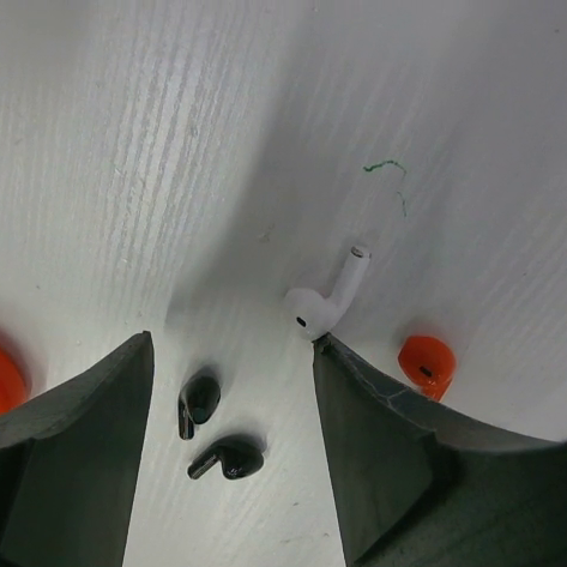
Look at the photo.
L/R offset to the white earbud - 0.03 meters to the right.
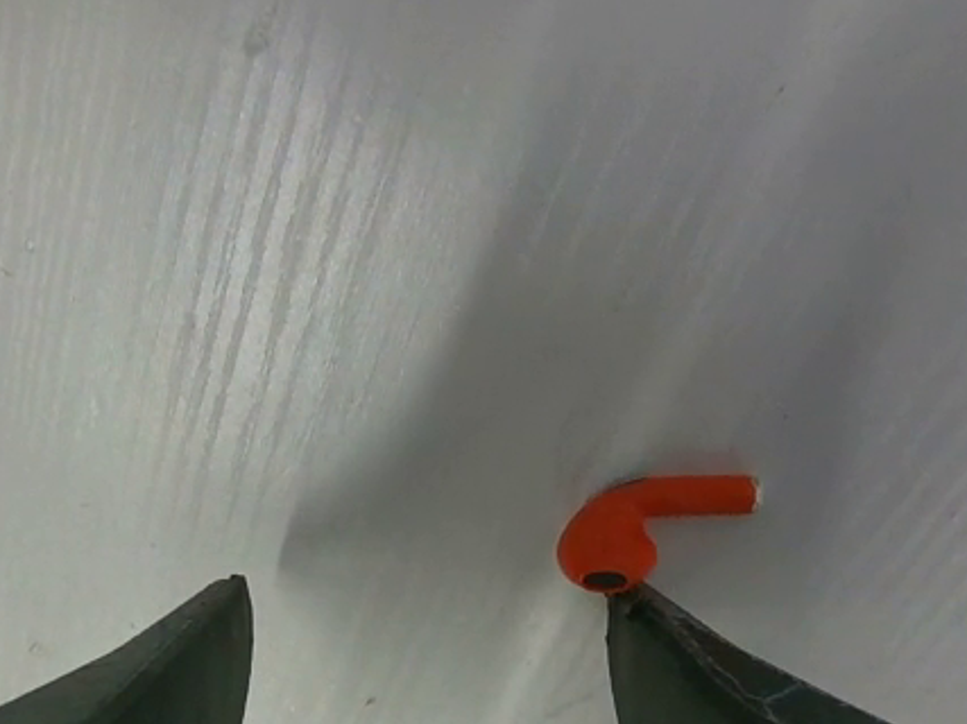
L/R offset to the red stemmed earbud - 0.03 meters to the right.
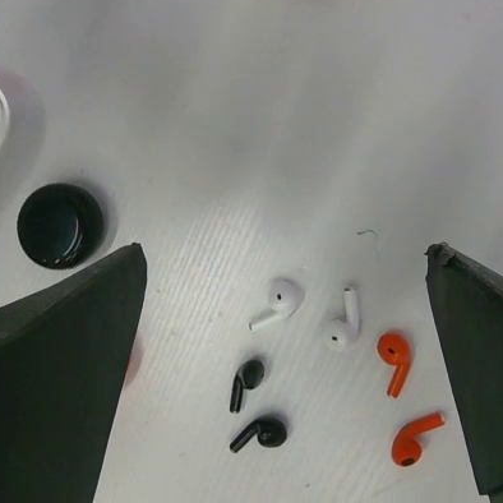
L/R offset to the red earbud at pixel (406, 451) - 0.06 meters to the right.
